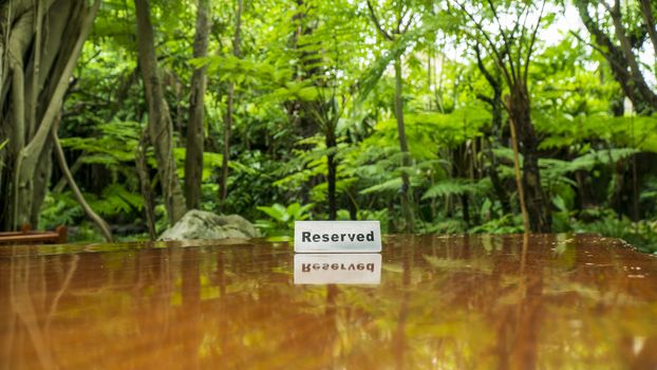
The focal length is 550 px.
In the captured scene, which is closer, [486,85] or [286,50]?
[286,50]

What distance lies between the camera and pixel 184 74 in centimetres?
467

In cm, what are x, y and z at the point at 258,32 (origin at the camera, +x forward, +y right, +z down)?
(512, -65, -142)

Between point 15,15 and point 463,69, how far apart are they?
2.80 metres

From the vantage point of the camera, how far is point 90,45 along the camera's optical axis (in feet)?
17.3

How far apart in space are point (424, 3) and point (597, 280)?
7.81 feet

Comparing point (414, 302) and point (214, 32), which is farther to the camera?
point (214, 32)

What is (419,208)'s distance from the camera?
432 cm

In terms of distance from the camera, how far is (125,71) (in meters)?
4.47

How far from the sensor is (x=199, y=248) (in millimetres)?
759

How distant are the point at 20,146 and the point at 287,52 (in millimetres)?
1533

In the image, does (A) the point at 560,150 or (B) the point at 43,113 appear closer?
(B) the point at 43,113

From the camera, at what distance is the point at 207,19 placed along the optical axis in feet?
10.4

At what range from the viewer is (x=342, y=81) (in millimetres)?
3316

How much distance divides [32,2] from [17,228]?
0.87 metres

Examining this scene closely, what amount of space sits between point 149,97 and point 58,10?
53 cm

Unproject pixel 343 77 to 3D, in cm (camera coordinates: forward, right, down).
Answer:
(329, 9, -64)

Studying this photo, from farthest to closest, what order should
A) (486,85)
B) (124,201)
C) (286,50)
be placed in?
(124,201) > (486,85) > (286,50)

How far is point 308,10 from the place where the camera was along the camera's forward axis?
3285 millimetres

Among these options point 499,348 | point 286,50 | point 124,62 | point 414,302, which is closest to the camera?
point 499,348

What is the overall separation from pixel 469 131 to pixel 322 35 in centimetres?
112

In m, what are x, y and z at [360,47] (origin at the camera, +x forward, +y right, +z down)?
(3.10, 0.18, -0.77)

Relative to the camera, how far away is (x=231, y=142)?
5.96 m
